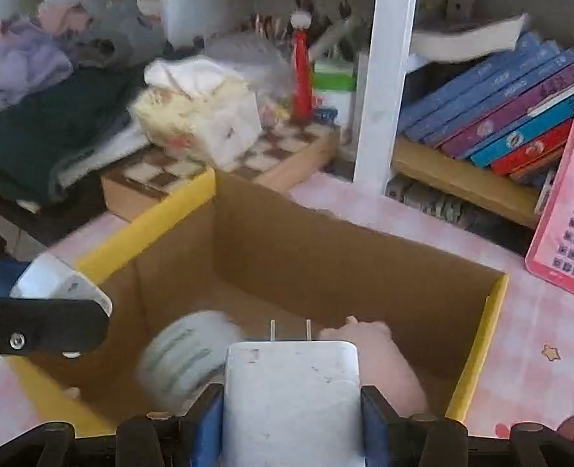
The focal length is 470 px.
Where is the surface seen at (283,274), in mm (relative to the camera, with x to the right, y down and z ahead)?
(-3, 33, 390)

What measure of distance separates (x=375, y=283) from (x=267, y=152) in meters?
0.261

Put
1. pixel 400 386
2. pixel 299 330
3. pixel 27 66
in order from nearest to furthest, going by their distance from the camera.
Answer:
pixel 400 386 < pixel 299 330 < pixel 27 66

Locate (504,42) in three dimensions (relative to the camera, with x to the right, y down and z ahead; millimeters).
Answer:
(233, -213, 458)

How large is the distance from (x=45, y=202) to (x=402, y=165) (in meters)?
0.424

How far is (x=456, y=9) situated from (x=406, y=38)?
259 mm

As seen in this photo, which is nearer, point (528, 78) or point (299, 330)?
point (299, 330)

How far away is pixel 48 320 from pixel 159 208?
0.663ft

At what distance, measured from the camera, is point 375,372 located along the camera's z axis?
0.280 metres

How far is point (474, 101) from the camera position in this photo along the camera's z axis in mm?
550

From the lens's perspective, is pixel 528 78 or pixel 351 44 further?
pixel 351 44

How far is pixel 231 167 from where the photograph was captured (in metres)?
0.517

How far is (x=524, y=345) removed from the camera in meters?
0.397

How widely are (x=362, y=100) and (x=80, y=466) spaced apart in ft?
2.002

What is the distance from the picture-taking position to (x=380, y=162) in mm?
576

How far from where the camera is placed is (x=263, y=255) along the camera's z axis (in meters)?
0.391

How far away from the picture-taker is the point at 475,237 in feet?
1.727

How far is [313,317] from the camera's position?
0.398m

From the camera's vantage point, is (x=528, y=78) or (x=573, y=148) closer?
(x=573, y=148)

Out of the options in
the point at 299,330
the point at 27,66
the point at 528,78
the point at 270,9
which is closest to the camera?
the point at 299,330

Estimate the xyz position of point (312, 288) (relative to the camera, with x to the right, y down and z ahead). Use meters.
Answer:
(0.020, 0.043, 0.381)

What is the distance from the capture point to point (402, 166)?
58.0 cm

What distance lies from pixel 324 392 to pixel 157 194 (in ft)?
1.266
